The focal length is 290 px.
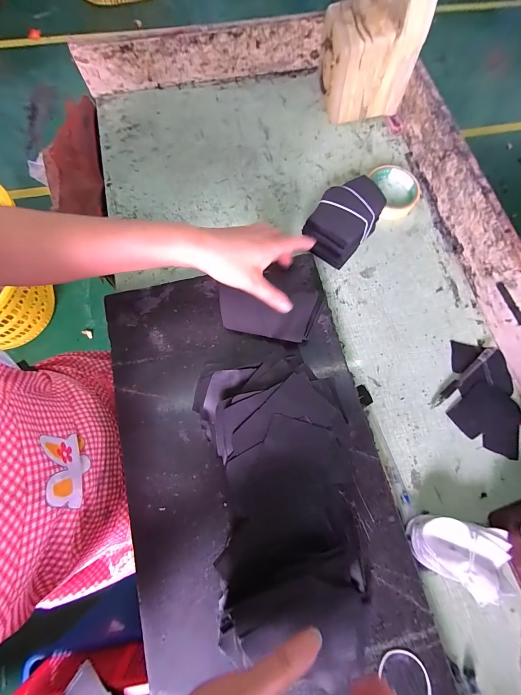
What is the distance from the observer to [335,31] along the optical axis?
432 millimetres

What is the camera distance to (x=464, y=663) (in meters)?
0.321

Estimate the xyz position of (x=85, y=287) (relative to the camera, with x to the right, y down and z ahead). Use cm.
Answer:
(-73.2, -25.1, 120.6)

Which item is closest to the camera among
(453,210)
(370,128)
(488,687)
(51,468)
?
(51,468)

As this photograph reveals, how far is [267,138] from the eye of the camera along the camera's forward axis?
0.513 m

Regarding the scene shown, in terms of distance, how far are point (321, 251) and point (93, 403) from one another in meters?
0.375

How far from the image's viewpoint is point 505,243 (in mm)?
384

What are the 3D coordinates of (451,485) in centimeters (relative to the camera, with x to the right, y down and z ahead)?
(24.5, 17.7, 37.0)

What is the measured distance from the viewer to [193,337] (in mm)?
384

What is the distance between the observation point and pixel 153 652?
0.292 metres

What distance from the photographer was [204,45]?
49.7 cm

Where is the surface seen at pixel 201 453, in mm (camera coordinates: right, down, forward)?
(-70, 126, 342)

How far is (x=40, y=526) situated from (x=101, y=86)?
686mm

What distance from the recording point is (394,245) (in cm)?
46.5

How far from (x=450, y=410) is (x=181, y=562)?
15.13 inches

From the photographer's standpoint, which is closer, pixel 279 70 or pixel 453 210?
pixel 453 210

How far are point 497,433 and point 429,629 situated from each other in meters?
0.247

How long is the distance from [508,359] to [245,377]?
0.382 m

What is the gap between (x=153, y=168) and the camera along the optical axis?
19.09 inches

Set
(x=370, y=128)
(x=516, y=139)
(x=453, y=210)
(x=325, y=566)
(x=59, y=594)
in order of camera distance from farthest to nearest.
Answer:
(x=516, y=139)
(x=370, y=128)
(x=453, y=210)
(x=59, y=594)
(x=325, y=566)

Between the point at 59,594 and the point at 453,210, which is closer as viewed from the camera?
the point at 59,594

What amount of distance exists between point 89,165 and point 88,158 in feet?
0.044

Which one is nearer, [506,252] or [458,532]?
[458,532]
